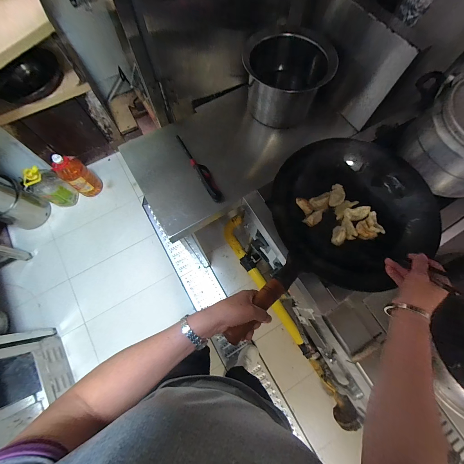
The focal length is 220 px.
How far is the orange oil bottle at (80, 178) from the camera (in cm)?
139.2
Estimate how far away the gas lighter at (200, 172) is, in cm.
71.2
